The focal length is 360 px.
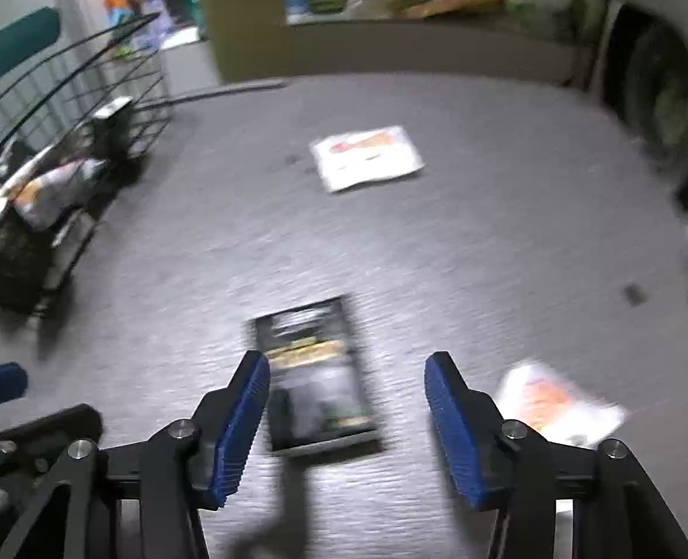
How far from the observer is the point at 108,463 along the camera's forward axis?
0.214ft

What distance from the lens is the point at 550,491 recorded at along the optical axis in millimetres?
55

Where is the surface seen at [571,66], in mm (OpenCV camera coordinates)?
(575, -531, 651)

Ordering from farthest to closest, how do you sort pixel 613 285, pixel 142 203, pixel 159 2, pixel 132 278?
pixel 159 2
pixel 142 203
pixel 132 278
pixel 613 285

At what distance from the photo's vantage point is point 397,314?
6.90 inches

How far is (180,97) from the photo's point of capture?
0.334 m

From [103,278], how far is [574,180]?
1.121 ft

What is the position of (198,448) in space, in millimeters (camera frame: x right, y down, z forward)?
(-34, 40, 73)

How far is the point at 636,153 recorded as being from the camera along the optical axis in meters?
0.238

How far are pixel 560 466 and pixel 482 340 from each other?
0.329ft

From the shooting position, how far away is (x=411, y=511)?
0.404 ft

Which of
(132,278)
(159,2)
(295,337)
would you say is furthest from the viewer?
(159,2)

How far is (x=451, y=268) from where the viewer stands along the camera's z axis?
0.614 ft

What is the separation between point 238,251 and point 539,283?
0.569 feet

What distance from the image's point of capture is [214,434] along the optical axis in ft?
0.257

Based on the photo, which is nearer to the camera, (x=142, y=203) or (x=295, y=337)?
(x=295, y=337)

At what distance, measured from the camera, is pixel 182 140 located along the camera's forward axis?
11.22 inches

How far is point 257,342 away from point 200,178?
0.161 meters

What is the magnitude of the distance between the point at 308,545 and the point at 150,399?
0.103 metres

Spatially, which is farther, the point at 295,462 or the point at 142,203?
the point at 142,203

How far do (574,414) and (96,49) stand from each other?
122.5 cm

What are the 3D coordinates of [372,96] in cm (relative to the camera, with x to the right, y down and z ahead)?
(2.6, -16.6, 29.5)

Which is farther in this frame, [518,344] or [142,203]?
[142,203]
